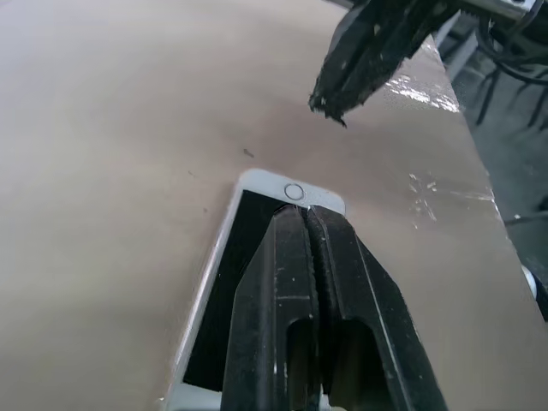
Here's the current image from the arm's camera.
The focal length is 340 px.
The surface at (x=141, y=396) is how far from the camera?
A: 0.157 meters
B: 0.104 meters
B: 0.104 meters
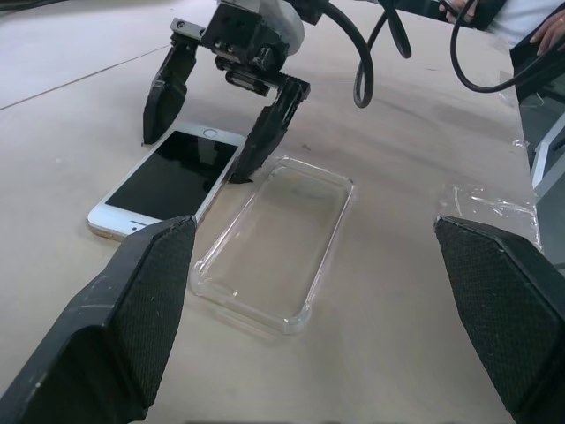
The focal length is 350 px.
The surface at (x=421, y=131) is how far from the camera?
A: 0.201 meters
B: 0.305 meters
B: 0.305 meters
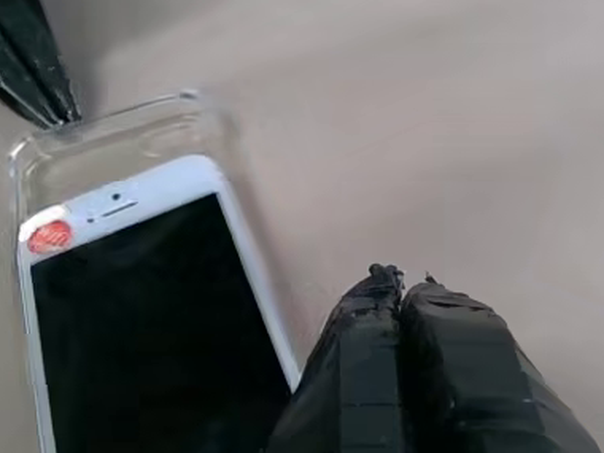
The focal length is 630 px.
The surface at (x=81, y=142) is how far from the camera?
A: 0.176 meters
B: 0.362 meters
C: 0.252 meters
A: 0.176 meters
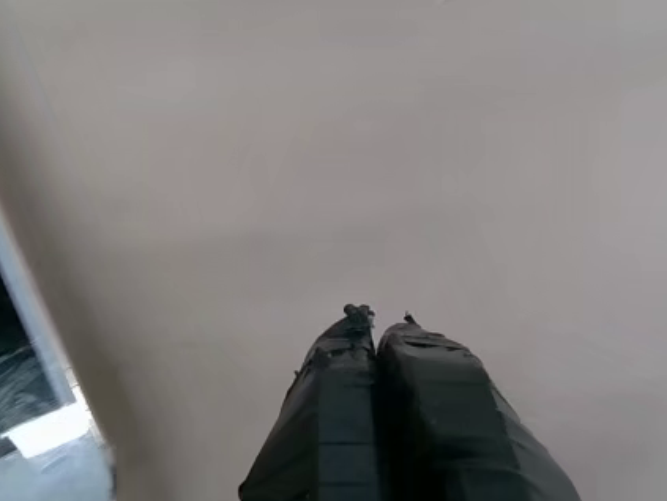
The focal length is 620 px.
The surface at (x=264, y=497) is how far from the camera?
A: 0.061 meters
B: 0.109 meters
A: 0.061 meters
